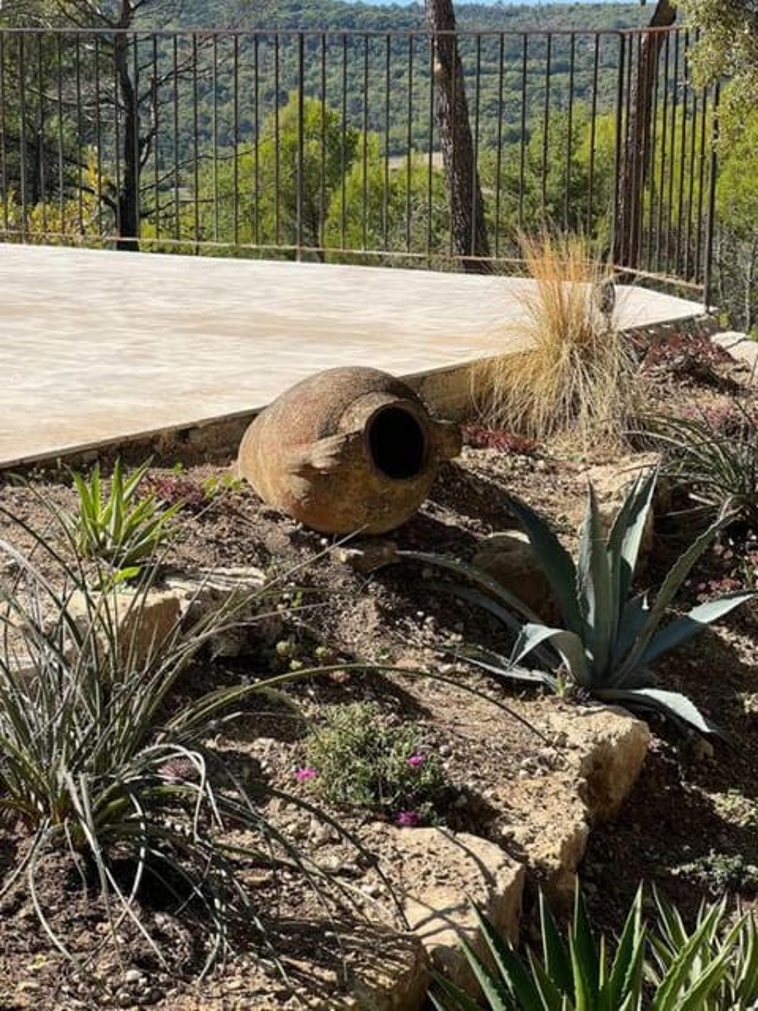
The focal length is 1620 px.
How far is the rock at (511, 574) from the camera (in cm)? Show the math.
Edge pixels: (474, 553), (557, 618)
True span ≈ 34.6 cm
Span in pixels = √((557 - 474)² + (618 - 553)²) = 105 px
Distance from the camera = focal length × true span / span in pixels = 1620 × 34.6 / 105 = 533.8 cm
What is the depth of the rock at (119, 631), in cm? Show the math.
Edge pixels: (67, 610), (180, 610)
True span ≈ 27.4 cm
Span in pixels = 180 - 67 = 113 px
Distance from the camera = focal length × true span / span in pixels = 1620 × 27.4 / 113 = 392.8 cm
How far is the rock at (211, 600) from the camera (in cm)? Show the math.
Edge pixels: (167, 576), (277, 639)
True span ≈ 33.5 cm
Span in pixels = √((277 - 167)² + (639 - 576)²) = 127 px
Distance from the camera = focal length × true span / span in pixels = 1620 × 33.5 / 127 = 427.3 cm
